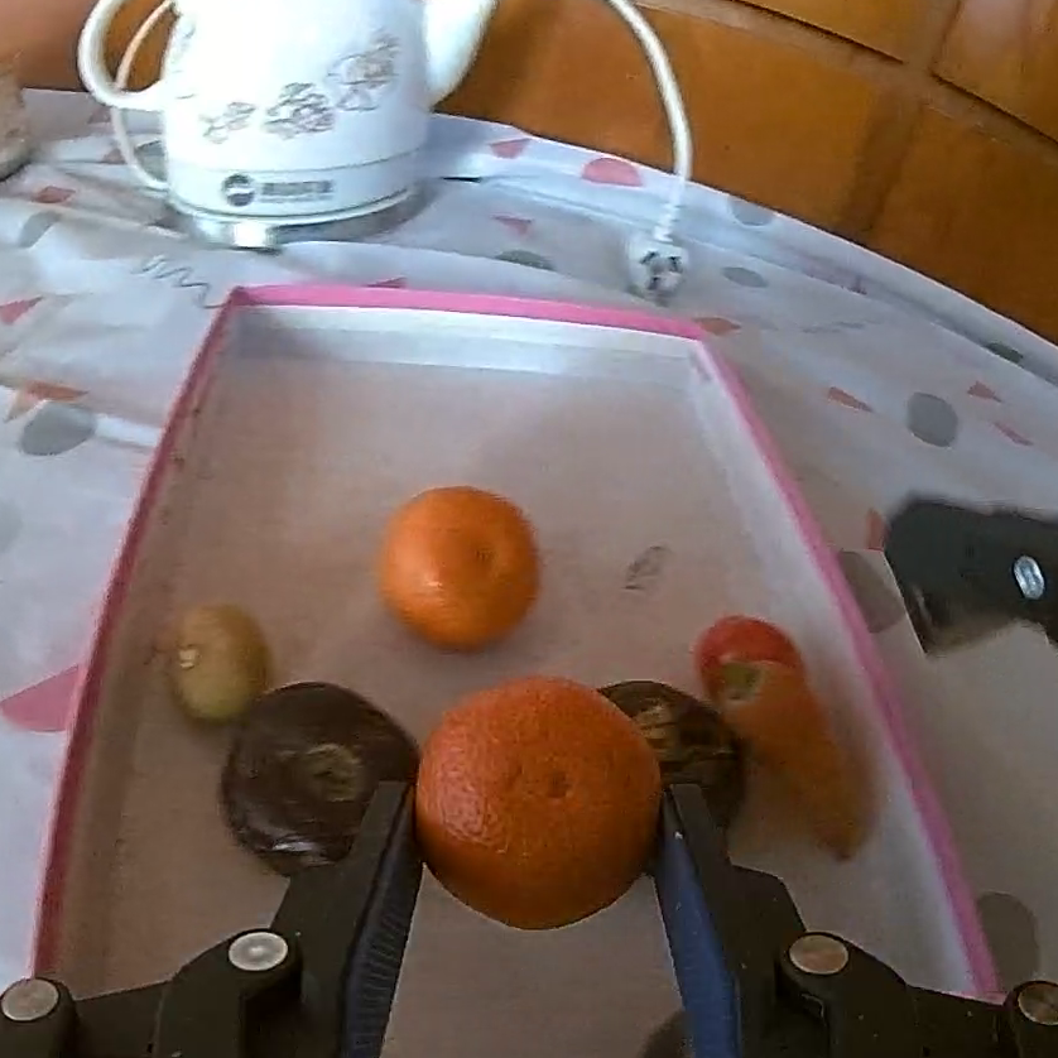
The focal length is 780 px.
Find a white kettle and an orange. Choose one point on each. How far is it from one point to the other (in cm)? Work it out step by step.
White kettle: at (304, 68), depth ≈ 28.5 cm
Orange: at (537, 792), depth ≈ 10.5 cm
Offset in the image plane ≈ 29.0 cm
Depth offset = 28.5 - 10.5 = 18.0 cm
Straight-line distance = √(offset in the image plane² + depth offset²) = √(29.0² + 18.0²) = 34.1 cm
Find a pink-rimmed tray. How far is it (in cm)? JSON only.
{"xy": [326, 404], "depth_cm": 25.9}
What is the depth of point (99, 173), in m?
0.387
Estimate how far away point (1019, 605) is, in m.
0.117
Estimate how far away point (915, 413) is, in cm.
35.1
